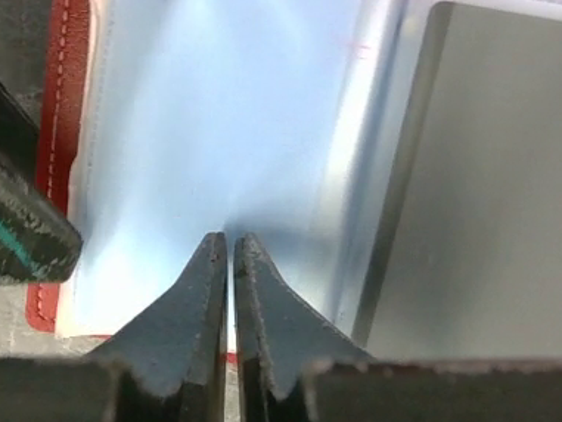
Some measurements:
### Camera-to-pixel column 250, row 282 range? Use cm.
Its depth is about 11.0 centimetres.

### Can you measure pixel column 543, row 9 to pixel column 87, row 130? Use cm.
Around 10.5 centimetres, point to point.

### How far away does pixel column 164, row 61 sit from the point where this was shot? Use cm.
It's roughly 14.0 centimetres from the lens.

### How far is pixel column 543, row 9 from me, looking through this camera? Use cm.
Depth: 14.1 centimetres.

### Looking at this photo, what's the depth of pixel column 87, row 130? Use cm.
Approximately 14.3 centimetres.

### Determine the distance from pixel column 164, row 61 to pixel column 443, row 78. Use cm.
They're about 6.3 centimetres apart.

### In this picture, how far from the camera is pixel column 531, row 341? Use cm.
Roughly 15.1 centimetres from the viewpoint.

